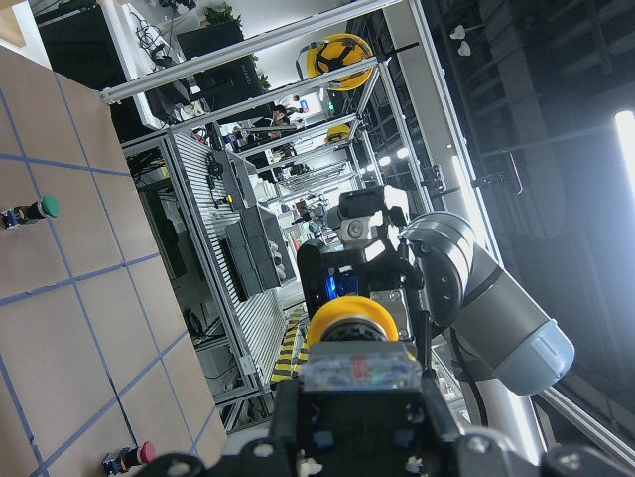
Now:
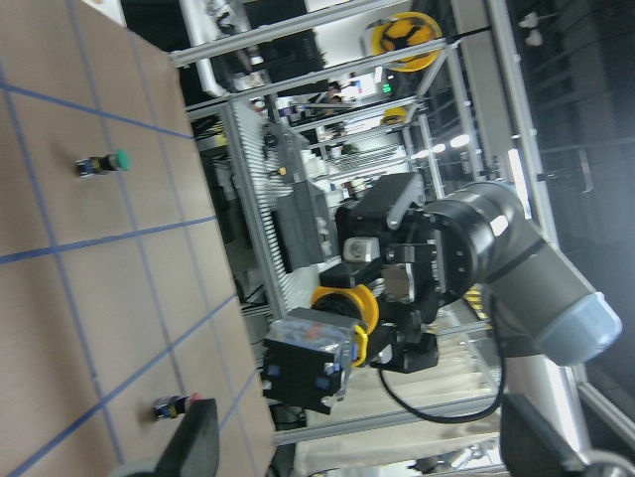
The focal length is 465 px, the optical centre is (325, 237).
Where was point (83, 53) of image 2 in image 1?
[1, 99]
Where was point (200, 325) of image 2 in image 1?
[152, 367]
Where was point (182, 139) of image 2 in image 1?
[118, 177]
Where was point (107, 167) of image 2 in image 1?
[36, 215]
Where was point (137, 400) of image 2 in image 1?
[83, 459]
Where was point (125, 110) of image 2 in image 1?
[52, 154]
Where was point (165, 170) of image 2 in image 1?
[101, 211]
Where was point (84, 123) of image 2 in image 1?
[6, 172]
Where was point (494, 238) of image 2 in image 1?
moved
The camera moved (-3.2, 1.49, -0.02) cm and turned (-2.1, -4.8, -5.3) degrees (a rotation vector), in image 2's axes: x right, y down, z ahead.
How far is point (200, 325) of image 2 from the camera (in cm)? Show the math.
Match in image 1: (152, 367)
Lens distortion: small
With the camera's turn undone = (152, 367) rotated by (2.1, 4.8, 5.3) degrees = (186, 331)
Disparity in x = 186 - 200 = -14 px
Pixels from centre = 186 - 325 = -139 px
Depth = (focal length * move right - pixels from centre * move ahead) / disparity = (465 * (-3.2) - (-139) * (-0.02)) / (-14) = (-1488 - 2.78) / (-14) = -1490.78 / (-14) = 106.5 cm
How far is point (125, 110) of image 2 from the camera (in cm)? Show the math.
Match in image 1: (52, 154)
Lens distortion: small
With the camera's turn undone = (52, 154) rotated by (2.1, 4.8, 5.3) degrees = (109, 118)
Disparity in x = 109 - 125 = -16 px
Pixels from centre = 109 - 325 = -216 px
Depth = (focal length * move right - pixels from centre * move ahead) / disparity = (465 * (-3.2) - (-216) * (-0.02)) / (-16) = (-1488 - 4.32) / (-16) = -1492.32 / (-16) = 93.3 cm
